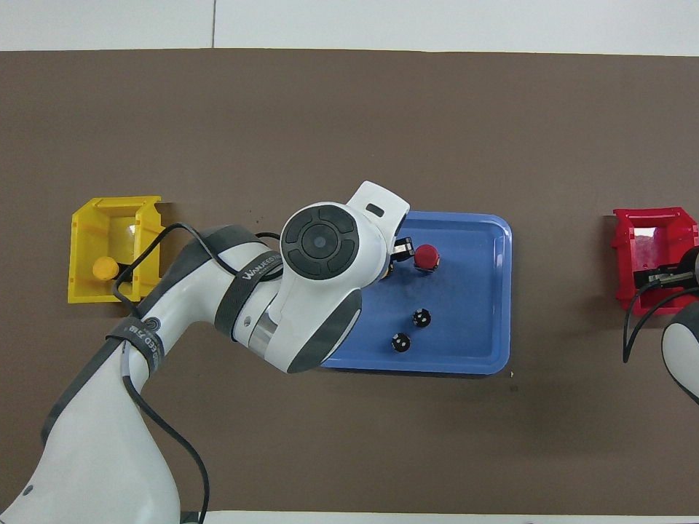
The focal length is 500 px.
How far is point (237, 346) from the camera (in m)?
0.84
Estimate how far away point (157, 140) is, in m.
0.88
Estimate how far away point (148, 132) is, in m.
0.88
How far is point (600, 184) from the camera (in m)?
0.88
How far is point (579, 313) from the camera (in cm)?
84.8
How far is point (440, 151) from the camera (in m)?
0.88
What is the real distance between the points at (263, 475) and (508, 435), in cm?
40.7
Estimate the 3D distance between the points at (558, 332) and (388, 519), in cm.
41.5
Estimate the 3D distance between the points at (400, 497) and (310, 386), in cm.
23.2
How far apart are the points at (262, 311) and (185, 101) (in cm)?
59.4
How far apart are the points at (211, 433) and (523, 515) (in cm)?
52.7
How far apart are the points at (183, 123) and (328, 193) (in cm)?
28.7
